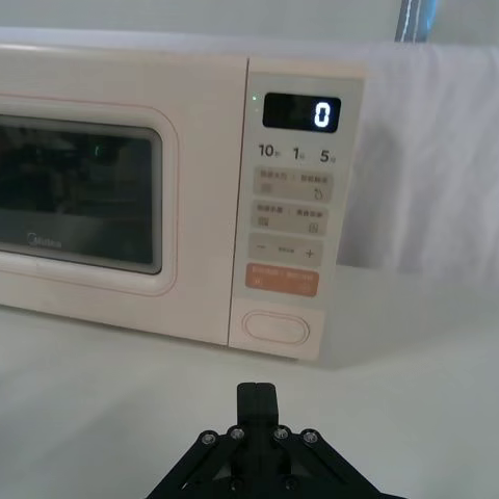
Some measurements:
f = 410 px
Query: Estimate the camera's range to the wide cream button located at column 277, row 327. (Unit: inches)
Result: Close to 13.9 inches.
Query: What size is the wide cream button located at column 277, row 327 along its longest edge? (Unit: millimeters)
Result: Probably 58 millimeters.
